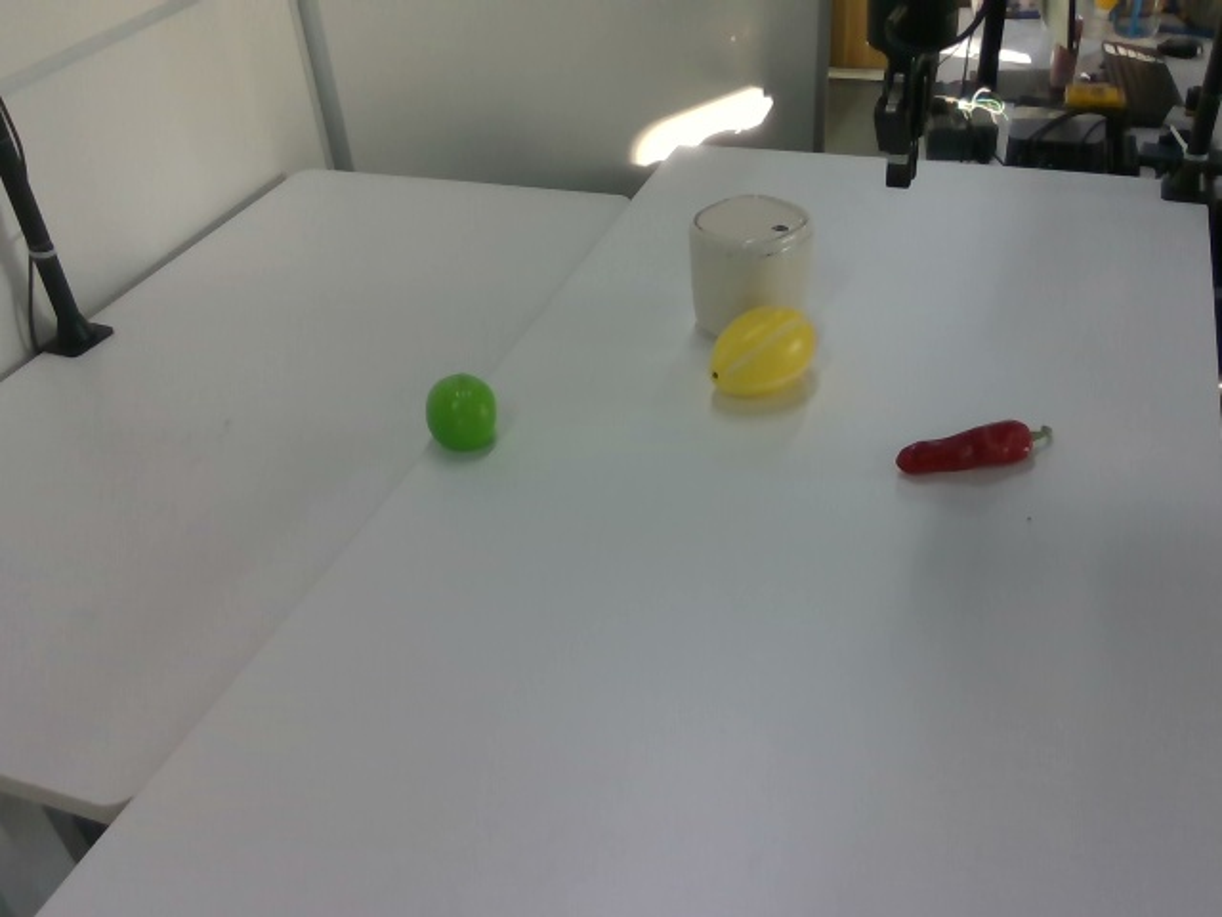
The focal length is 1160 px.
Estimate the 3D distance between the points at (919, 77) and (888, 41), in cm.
4.7
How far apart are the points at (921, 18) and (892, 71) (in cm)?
4.8
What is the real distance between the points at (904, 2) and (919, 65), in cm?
5.5
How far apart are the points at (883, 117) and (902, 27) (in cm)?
7.1
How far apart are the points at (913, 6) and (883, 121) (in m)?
0.091
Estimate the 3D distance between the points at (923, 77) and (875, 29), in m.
0.059
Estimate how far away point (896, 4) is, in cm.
93.4
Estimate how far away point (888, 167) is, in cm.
104.5
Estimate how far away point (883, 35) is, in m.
0.955
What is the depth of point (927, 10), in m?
0.929
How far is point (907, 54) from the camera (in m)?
0.953
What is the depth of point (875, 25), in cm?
95.7
